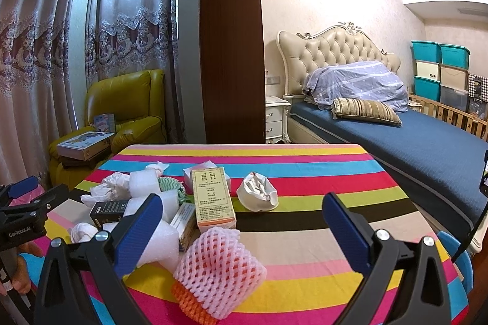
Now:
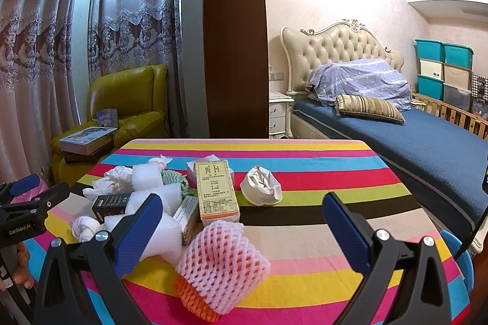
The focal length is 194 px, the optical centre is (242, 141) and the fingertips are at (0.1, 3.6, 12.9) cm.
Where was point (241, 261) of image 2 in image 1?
[237, 267]
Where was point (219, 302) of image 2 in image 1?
[216, 307]
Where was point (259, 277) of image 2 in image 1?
[256, 283]
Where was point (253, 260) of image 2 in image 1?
[249, 266]
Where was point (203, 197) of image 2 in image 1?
[200, 204]
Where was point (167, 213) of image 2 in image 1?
[164, 220]
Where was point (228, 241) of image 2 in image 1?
[224, 247]
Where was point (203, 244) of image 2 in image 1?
[200, 250]
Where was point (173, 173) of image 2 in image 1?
[170, 179]
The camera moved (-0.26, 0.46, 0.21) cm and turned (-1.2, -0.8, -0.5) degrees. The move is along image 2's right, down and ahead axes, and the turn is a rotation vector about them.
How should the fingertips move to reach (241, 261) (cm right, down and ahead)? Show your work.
Same point in image 1: (237, 267)
Lens distortion: too large to triangulate
Depth by eye ≈ 16.8 cm
Right of the camera ≈ -0.1 cm
Down from the camera ≈ 12.1 cm
Offset = (right, down, depth) - fingertips = (-0.1, 12.1, 16.8) - (0.1, 3.6, 12.9) = (-0.2, 8.5, 3.9) cm
Would closing now pinch that exact spot? no
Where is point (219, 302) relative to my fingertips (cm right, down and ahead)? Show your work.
Same point in image 1: (216, 307)
Lens distortion: too large to triangulate
Depth by eye ≈ 13.7 cm
Right of the camera ≈ -2.3 cm
Down from the camera ≈ 15.6 cm
Offset = (right, down, depth) - fingertips = (-2.3, 15.6, 13.7) - (0.1, 3.6, 12.9) = (-2.4, 12.0, 0.8) cm
Would closing now pinch that exact spot? no
